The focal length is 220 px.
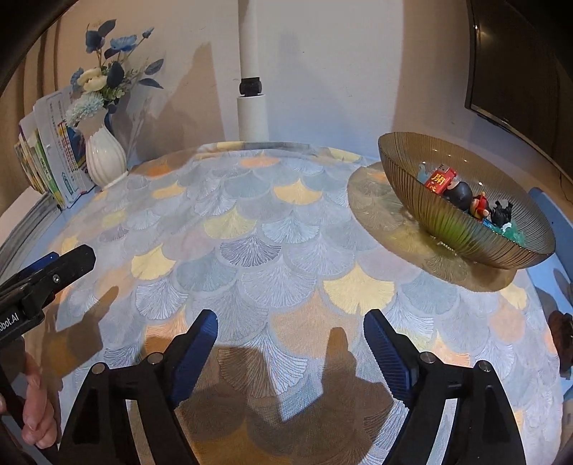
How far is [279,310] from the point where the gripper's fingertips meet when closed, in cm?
2.7

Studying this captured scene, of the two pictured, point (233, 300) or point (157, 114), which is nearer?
point (233, 300)

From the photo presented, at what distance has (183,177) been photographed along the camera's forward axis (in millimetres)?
303

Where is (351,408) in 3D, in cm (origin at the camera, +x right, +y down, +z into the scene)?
(3.7, 9.2, 10.4)

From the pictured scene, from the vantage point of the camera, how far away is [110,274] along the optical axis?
174 mm

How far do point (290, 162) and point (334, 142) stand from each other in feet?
0.485

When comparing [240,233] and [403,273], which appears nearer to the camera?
[403,273]

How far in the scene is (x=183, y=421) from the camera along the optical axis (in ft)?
0.309

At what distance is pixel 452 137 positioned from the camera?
1.022 feet

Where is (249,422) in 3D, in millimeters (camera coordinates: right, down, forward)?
(-23, 98, 99)

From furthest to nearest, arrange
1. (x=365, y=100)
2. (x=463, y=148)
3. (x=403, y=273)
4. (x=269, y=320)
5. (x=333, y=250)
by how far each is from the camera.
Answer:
(x=365, y=100) > (x=463, y=148) > (x=333, y=250) > (x=403, y=273) > (x=269, y=320)

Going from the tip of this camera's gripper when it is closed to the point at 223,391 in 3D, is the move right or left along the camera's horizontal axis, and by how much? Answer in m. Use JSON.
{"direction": "left", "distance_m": 0.041}

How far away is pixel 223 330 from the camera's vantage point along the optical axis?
0.468 ft

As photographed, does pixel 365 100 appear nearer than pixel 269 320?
No

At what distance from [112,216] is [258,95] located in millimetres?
285

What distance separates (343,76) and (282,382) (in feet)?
1.427

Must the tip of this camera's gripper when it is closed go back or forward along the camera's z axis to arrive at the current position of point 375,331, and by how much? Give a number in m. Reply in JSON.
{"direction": "back", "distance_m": 0.035}

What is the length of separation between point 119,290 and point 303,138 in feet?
1.277

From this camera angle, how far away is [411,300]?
0.152 metres

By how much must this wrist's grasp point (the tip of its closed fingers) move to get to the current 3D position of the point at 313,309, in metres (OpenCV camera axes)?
(0.017, 0.004, 0.025)

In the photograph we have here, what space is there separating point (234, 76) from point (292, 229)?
0.337 metres

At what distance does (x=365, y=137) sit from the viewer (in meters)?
0.364

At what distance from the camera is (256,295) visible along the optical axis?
163 mm

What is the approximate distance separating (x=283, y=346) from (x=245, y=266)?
7.7 cm

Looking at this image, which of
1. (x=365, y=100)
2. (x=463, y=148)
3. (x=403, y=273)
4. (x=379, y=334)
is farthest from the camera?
(x=365, y=100)

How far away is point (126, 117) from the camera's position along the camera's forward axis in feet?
1.184

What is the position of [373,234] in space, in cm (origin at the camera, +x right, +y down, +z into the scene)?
(8.4, -1.8, 20.9)
